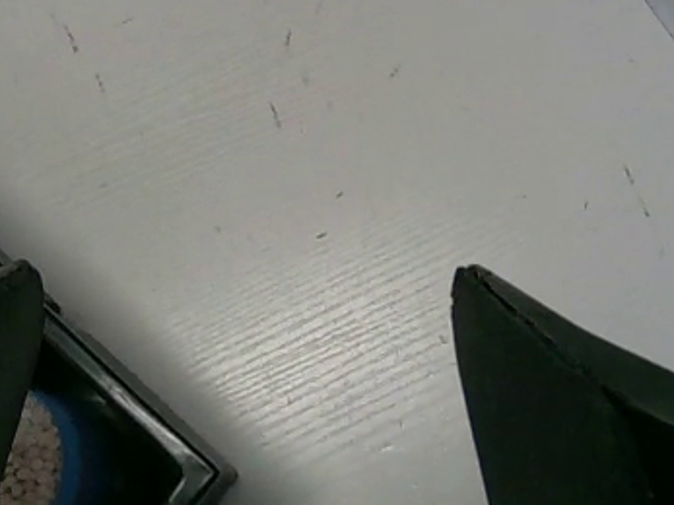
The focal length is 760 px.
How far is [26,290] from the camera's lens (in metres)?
0.139

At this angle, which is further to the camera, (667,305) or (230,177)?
(230,177)

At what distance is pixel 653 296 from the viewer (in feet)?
1.099

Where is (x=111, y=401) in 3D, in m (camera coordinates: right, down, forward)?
(-0.082, 0.054, 0.275)

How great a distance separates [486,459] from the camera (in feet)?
0.431

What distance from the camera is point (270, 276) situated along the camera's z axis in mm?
362

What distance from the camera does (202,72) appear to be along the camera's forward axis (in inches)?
15.67

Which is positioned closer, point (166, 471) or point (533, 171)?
point (166, 471)

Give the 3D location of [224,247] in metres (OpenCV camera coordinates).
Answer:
(-0.055, -0.003, 0.369)

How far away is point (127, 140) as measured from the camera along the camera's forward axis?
1.292 ft

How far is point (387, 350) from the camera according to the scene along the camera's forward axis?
1.132ft

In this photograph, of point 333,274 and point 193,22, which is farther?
point 193,22

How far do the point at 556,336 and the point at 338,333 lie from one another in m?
0.246

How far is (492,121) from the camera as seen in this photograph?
14.46 inches

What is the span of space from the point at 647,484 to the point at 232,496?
0.284 meters

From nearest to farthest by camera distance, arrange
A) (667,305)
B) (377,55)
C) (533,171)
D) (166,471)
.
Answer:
(166,471) → (667,305) → (533,171) → (377,55)

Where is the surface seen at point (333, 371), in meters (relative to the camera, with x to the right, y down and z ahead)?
(-0.002, 0.053, 0.346)

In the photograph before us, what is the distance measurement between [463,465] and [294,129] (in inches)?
6.92

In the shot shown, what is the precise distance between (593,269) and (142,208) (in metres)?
0.216

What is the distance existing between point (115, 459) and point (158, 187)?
14.3 centimetres

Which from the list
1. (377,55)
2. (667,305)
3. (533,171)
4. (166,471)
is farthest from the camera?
(377,55)

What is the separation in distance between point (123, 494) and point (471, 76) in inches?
9.71

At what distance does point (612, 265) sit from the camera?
0.341 metres
